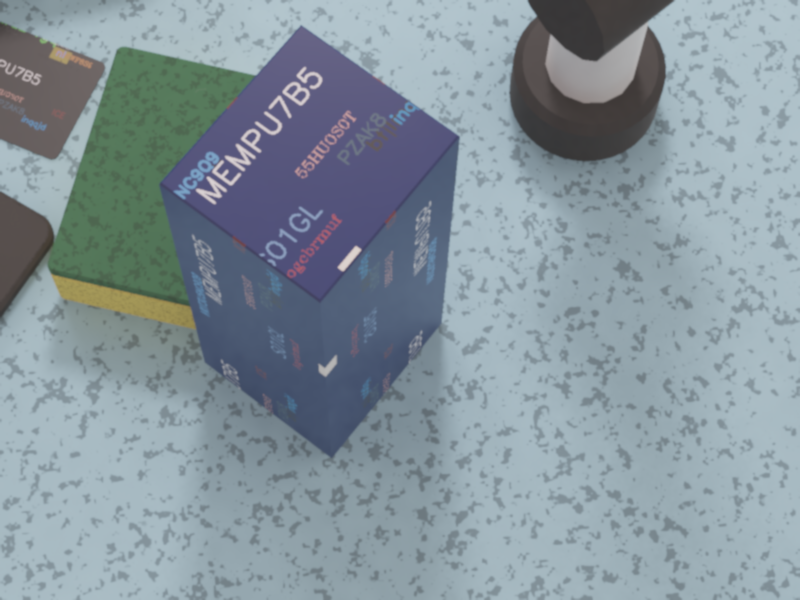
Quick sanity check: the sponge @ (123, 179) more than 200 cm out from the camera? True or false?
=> False
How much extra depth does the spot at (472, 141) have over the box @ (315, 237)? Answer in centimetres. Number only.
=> 23.1
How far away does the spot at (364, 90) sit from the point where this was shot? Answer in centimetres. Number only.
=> 69.2
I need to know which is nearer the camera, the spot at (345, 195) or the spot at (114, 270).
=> spot at (345, 195)
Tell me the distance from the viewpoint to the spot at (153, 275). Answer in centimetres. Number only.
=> 84.0
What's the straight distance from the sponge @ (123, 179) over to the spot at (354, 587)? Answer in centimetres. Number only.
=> 20.3
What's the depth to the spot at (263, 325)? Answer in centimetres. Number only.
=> 74.1
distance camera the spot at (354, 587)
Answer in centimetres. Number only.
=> 83.1
